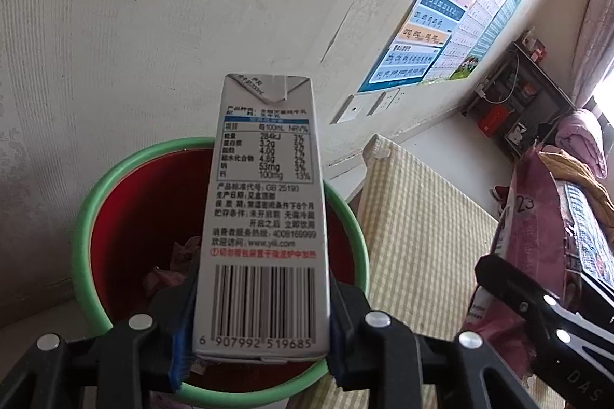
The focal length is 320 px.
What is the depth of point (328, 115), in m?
0.674
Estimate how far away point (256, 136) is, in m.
0.110
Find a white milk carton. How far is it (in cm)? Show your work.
Location: (263, 218)
Edge pixels: (204, 215), (326, 222)
Apparent span = √((326 − 204)² + (222 − 215)²) = 122 px
Actual span ≈ 3.8 cm
Distance from the camera = focal length × actual span ÷ apparent span = 320 × 3.8 ÷ 122 = 10.0 cm
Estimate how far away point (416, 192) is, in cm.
42.1
